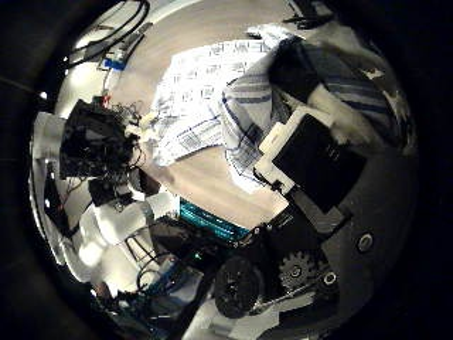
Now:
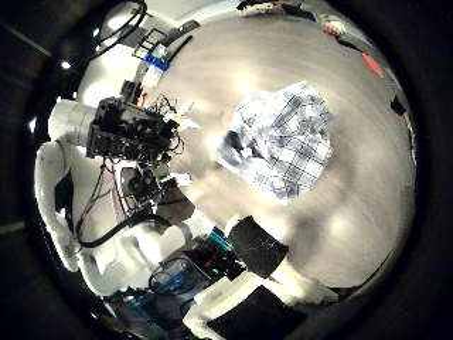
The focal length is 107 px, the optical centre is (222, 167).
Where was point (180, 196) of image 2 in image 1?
hidden
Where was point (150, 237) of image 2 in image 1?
[107, 213]
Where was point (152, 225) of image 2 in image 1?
[111, 205]
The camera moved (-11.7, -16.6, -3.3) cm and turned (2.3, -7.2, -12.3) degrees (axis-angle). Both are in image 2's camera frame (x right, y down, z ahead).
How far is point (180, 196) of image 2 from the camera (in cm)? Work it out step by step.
Match in image 1: hidden, so can't triangulate
Depth ≈ 165.8 cm
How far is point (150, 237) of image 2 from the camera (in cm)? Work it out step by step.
Match in image 1: (107, 213)
Lens distortion: too large to triangulate
Depth ≈ 28.7 cm
